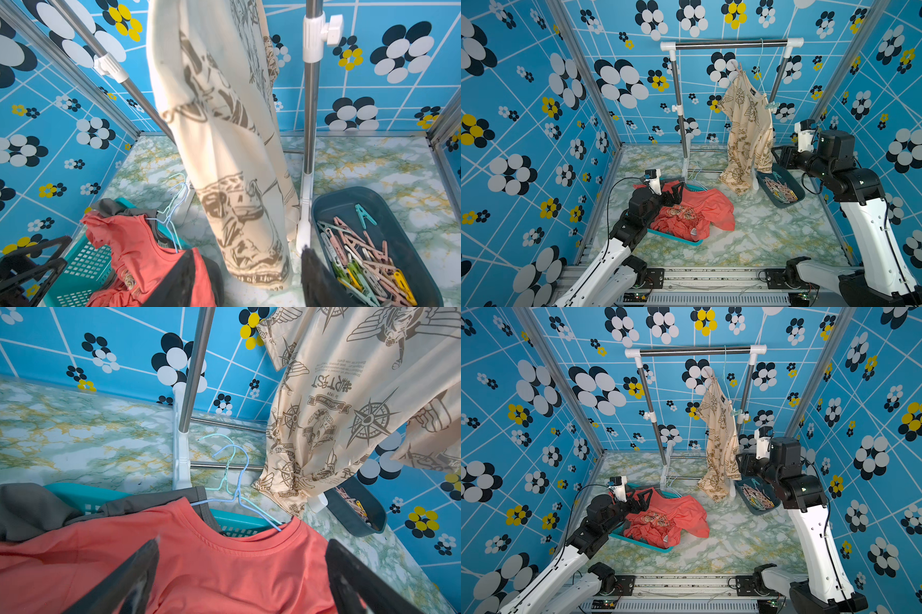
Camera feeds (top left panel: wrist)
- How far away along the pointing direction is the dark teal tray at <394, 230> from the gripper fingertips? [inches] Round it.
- 9 in
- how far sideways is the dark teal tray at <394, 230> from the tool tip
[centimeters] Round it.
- Right 32 cm
